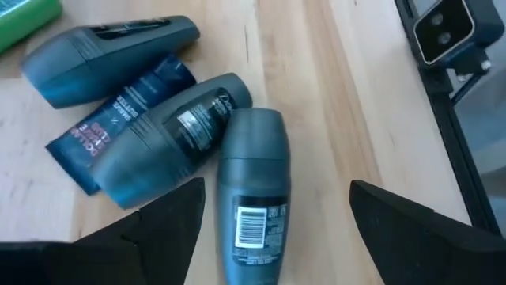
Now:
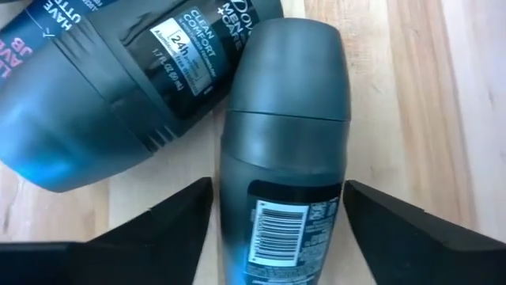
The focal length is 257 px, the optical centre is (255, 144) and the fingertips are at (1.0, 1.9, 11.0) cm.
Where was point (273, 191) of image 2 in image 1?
[246, 200]
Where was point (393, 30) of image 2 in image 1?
[324, 99]
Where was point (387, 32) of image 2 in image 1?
[320, 101]
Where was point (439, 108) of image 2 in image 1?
[358, 145]
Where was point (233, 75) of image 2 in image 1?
[221, 139]
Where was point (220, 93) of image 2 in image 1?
[215, 149]
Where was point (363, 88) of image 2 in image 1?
[306, 137]
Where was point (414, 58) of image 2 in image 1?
[339, 116]
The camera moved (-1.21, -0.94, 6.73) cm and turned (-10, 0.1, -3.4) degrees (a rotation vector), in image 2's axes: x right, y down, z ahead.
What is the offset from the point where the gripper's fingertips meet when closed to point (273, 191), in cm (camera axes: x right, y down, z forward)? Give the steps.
Match in image 1: (246, 200)
Lens distortion: small
Corrected for the turn = (246, 200) rotated by (10, -0.1, 3.4) degrees = (244, 154)
Disparity in y = 154 - 191 = -37 px
Pixels from centre = 154 - 144 = 10 px
Depth = (focal length × move down - pixels from centre × move ahead) / disparity = (257 × (-0.94) - 10 × 6.73) / (-37) = (-241.58 - 67.3) / (-37) = -308.88 / (-37) = 8.3 cm
Right of the camera = (x - centre x) × depth / focal length = (273 - 255) × 8.3 / 257 = 0.6 cm
Down from the camera = (y - centre y) × depth / focal length = (191 - 144) × 8.3 / 257 = 1.5 cm
Offset = (right, down, depth) - fingertips = (0.6, 1.5, 8.3) - (1.0, 1.9, 11.0) = (-0.4, -0.4, -2.7) cm
Would closing now pinch that exact spot? maybe
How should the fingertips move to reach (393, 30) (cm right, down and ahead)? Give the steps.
Match in image 1: (324, 99)
Lens distortion: small
Corrected for the turn = (324, 99) rotated by (10, -0.1, 3.4) degrees = (331, 55)
Disparity in x = 331 - 393 = -62 px
Pixels from centre = 331 - 255 = 76 px
Depth = (focal length × move right - pixels from centre × move ahead) / disparity = (257 × (-1.21) - 76 × 6.73) / (-62) = (-310.97 - 511.48) / (-62) = -822.45 / (-62) = 13.3 cm
Right of the camera ≈ 7.3 cm
Down from the camera ≈ -6.0 cm
Offset = (right, down, depth) - fingertips = (7.3, -6.0, 13.3) - (1.0, 1.9, 11.0) = (6.3, -7.9, 2.3) cm
Would closing now pinch that exact spot? no
